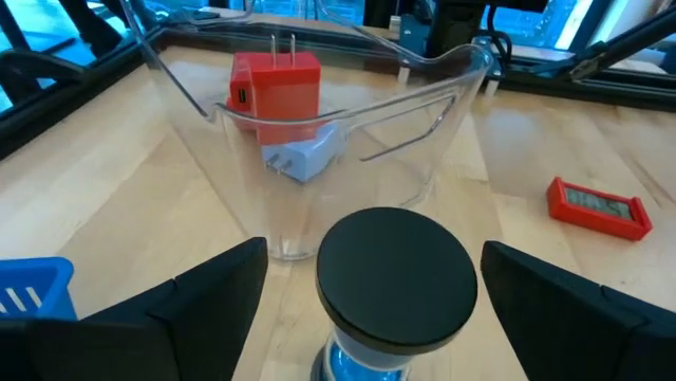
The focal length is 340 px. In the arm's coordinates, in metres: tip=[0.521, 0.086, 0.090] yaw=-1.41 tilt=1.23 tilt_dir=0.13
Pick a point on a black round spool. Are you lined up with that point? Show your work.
Black round spool: at (396, 277)
Going straight down, the gripper lands at: (372, 253)
Gap right in the picture: about 0.005 m
Gap up in the picture: about -0.015 m
Picture right, in the arm's axes = (cos(yaw), sin(yaw)) = (cos(-1.41), sin(-1.41)) = (0.160, -0.987)
Picture up, in the arm's axes = (-sin(yaw), cos(yaw)) = (0.987, 0.160)
Move = gap right * picture right + gap up * picture up = 0.005 * (0.160, -0.987) + (-0.015) * (0.987, 0.160) = (-0.014, -0.007) m
Target = tip + move = (0.521, 0.086) + (-0.014, -0.007) = (0.507, 0.079) m
Length of the move = sqrt((-0.014)^2 + (-0.007)^2) = 0.016 m
Lined up (within 0.02 m)? 0.016 < 0.02, so yes
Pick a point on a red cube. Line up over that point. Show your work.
Red cube: at (277, 94)
Going straight down, the gripper lands at: (372, 253)
Gap right in the picture: about -0.052 m
Gap up in the picture: about 0.145 m
Picture right, in the arm's axes = (cos(yaw), sin(yaw)) = (cos(-1.41), sin(-1.41)) = (0.160, -0.987)
Picture up, in the arm's axes = (-sin(yaw), cos(yaw)) = (0.987, 0.160)
Move = gap right * picture right + gap up * picture up = -0.052 * (0.160, -0.987) + 0.145 * (0.987, 0.160) = (0.135, 0.075) m
Target = tip + move = (0.521, 0.086) + (0.135, 0.075) = (0.656, 0.161) m
Length of the move = sqrt(0.135^2 + 0.075^2) = 0.154 m
Lined up to begin with (within 0.02 m)? 0.154 >= 0.02, so no
